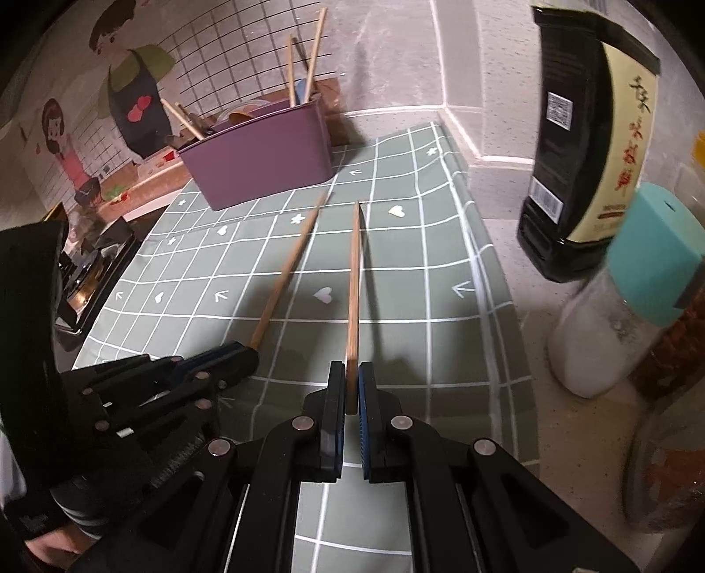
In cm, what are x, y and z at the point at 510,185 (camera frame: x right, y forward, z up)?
(13.6, 18.9, 9.7)

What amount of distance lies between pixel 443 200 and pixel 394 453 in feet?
0.714

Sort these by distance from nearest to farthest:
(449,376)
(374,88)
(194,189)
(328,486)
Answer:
(328,486), (449,376), (374,88), (194,189)

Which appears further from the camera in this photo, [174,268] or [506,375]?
[174,268]

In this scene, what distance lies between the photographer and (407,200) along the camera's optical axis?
24.7 cm

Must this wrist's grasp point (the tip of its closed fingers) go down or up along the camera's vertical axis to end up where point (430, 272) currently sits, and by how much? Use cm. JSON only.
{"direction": "up", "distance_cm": 5.6}

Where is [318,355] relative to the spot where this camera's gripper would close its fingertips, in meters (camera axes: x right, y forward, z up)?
(-0.022, 0.040, 0.001)

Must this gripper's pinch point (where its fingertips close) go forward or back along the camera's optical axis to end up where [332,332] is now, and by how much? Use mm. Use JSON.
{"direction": "forward", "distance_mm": 49}

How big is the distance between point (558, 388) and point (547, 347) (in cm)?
2.9

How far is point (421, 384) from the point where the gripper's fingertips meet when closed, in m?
0.041

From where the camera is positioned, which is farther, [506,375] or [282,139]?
[282,139]

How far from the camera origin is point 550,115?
100 millimetres

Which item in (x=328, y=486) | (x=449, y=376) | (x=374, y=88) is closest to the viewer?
(x=328, y=486)

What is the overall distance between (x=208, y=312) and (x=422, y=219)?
0.670ft

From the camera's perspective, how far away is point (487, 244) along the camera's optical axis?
17.3 cm

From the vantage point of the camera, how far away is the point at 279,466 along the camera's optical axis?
0.197 feet

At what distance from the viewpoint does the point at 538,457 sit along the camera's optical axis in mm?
94

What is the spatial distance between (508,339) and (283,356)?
0.142 m

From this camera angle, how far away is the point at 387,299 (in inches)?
7.32

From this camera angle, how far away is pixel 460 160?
21.9 cm

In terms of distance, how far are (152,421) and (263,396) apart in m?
0.081

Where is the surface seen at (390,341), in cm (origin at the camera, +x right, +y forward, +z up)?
(2.4, 16.5, -2.6)

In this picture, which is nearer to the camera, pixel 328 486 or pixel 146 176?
pixel 328 486

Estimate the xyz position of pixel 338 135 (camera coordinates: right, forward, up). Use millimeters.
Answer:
(-20, 358, 250)

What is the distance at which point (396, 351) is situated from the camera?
160 millimetres

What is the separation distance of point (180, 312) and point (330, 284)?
14.9cm

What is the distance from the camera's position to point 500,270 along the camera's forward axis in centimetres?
15.9
